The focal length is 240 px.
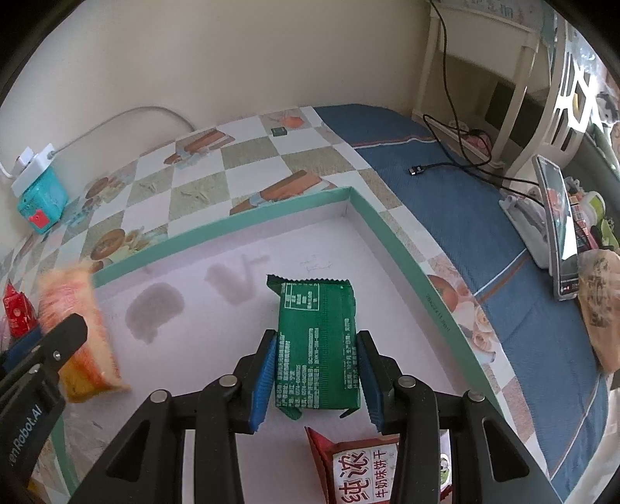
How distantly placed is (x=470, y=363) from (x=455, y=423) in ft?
0.223

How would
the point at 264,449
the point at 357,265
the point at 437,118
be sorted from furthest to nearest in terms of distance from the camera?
the point at 437,118, the point at 357,265, the point at 264,449

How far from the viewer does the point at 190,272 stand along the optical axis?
165 mm

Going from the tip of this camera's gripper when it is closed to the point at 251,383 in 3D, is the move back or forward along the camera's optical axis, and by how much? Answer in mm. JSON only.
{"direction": "back", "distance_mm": 53}

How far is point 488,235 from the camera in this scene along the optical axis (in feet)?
0.665

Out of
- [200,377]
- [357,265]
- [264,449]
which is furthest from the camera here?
[357,265]

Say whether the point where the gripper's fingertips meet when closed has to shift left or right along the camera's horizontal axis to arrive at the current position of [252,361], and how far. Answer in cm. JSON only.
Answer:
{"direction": "left", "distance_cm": 2.6}

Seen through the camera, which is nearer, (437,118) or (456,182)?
(456,182)

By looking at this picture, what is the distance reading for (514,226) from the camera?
0.215m

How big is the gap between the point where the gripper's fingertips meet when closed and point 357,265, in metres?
0.068

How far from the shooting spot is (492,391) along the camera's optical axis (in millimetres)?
96

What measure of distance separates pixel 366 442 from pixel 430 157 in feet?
1.098

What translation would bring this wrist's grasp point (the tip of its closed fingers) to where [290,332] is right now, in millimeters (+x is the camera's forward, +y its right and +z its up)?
(-15, -13, 7)

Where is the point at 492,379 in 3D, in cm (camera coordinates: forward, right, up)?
(12.6, 13.1, -7.8)

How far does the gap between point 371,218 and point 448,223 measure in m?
0.098

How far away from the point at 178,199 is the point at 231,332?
0.540 ft

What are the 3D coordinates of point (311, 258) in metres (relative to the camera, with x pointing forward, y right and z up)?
(0.176, -0.002, 0.011)

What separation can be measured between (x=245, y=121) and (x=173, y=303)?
11.50 inches

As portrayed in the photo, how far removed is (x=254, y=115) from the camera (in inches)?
12.05

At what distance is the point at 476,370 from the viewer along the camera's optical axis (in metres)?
0.108

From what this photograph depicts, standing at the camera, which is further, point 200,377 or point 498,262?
point 498,262

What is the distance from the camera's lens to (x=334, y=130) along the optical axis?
0.297 metres

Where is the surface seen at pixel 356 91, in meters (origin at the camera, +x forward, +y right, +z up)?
(0.357, 0.082, 0.351)

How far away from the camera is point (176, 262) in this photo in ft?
0.531

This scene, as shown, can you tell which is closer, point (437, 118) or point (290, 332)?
point (290, 332)

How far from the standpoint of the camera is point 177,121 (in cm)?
27.9

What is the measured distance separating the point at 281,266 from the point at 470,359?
5.54 inches
